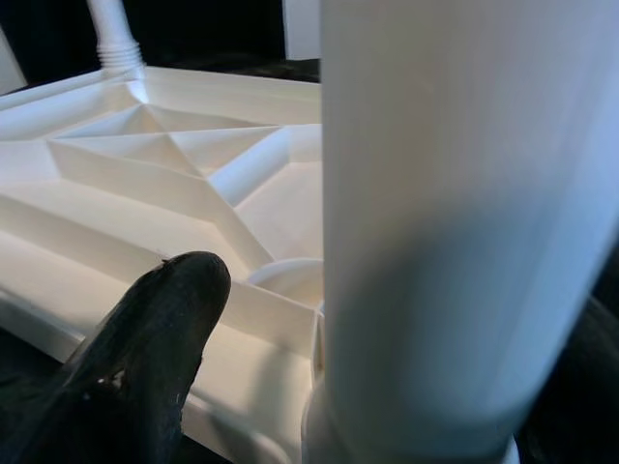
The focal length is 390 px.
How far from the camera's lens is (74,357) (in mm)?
62

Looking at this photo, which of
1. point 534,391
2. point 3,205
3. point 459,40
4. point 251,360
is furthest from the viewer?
point 3,205

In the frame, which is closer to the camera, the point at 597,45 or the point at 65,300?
the point at 597,45

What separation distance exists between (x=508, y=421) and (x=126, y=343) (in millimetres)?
62

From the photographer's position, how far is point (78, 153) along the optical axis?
25.7 centimetres

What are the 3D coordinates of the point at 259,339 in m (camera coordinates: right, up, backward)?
(-0.018, -0.041, -0.144)

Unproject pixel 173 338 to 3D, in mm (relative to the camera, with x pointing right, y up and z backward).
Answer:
(-24, -19, -68)

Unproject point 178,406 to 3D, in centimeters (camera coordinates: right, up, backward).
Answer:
(-2.3, -3.1, -6.9)

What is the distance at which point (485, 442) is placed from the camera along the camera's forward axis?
62mm

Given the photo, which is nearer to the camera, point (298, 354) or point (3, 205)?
point (298, 354)

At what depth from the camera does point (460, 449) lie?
0.06m

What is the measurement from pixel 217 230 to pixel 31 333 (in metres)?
0.09

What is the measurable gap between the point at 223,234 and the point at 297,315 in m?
0.08

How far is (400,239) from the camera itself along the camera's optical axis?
2.09 inches

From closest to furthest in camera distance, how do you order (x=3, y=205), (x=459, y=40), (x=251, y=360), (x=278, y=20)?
(x=459, y=40), (x=251, y=360), (x=3, y=205), (x=278, y=20)

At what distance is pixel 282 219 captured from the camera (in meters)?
0.21

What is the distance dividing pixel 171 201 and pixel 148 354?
17.0cm

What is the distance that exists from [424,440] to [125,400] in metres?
0.05

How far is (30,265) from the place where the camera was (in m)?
0.18

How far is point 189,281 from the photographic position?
0.264ft

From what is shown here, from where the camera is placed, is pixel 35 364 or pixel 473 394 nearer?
pixel 473 394

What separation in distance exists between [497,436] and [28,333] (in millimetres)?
163

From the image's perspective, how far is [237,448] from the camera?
112mm
